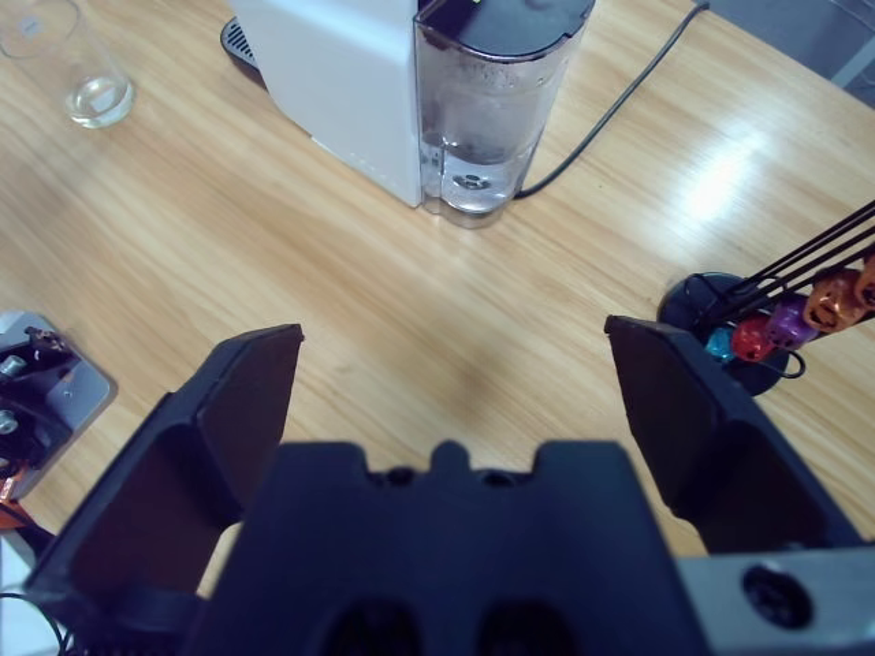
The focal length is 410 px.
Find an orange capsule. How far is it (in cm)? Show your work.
Position in the image: (834, 308)
Opposite edges: (827, 275), (838, 330)
Apparent size = sqrt((838 - 827)^2 + (330 - 275)^2) = 56 px
Physical size ≈ 3.1 cm
Distance = focal length * physical size / apparent size = 410 * 3.1 / 56 = 22.7 cm
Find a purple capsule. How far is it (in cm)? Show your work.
Position in the image: (788, 331)
Opposite edges: (780, 299), (798, 348)
Apparent size = sqrt((798 - 780)^2 + (348 - 299)^2) = 52 px
Physical size ≈ 3.2 cm
Distance = focal length * physical size / apparent size = 410 * 3.2 / 52 = 25.2 cm
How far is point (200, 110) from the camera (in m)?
0.40
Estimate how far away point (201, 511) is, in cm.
7.9
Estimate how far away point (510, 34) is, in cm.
21.3
